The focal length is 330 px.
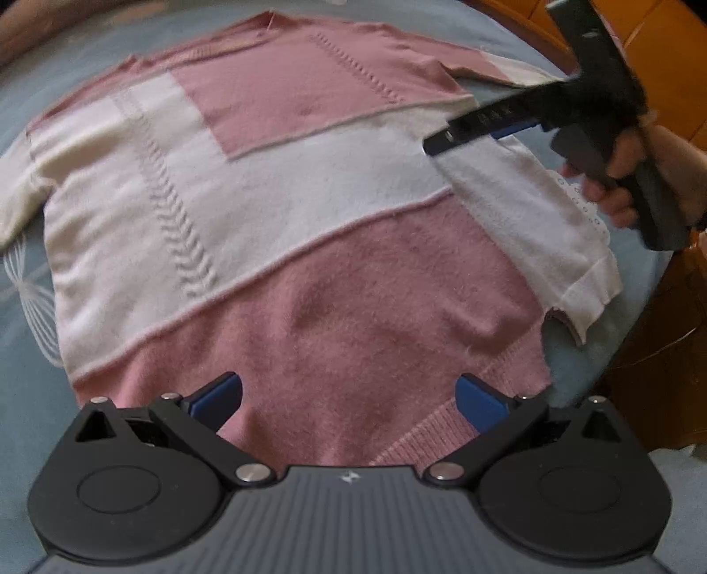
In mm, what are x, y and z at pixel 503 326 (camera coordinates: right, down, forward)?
(102, 20, 199)

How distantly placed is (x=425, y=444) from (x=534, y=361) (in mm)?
96

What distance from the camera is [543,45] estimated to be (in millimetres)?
550

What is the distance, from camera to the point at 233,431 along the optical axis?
0.477ft

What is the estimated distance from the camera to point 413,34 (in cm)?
38.8

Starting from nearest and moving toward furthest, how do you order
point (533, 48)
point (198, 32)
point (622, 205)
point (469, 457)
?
point (469, 457)
point (622, 205)
point (198, 32)
point (533, 48)

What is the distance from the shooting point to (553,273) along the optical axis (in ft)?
0.748

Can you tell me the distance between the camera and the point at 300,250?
7.57 inches

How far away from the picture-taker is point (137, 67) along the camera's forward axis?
258 millimetres

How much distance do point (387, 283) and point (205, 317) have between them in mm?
106

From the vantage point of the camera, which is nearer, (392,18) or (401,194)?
(401,194)

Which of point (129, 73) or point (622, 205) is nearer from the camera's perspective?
point (622, 205)

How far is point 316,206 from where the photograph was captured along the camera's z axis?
8.20 inches

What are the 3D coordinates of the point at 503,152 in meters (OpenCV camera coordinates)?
(0.156, -0.144, 0.283)

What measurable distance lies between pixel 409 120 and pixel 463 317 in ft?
0.631

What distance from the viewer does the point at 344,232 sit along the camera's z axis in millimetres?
203

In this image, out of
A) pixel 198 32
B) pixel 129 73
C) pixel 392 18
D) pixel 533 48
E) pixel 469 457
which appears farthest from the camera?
pixel 533 48

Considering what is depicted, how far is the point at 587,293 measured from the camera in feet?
0.747

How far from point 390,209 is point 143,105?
25.6 cm

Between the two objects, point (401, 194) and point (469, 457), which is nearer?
point (469, 457)

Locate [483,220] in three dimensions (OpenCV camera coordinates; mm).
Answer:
(104, -58, 235)

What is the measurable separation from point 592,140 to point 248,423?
10.01 inches

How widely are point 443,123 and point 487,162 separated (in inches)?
2.31
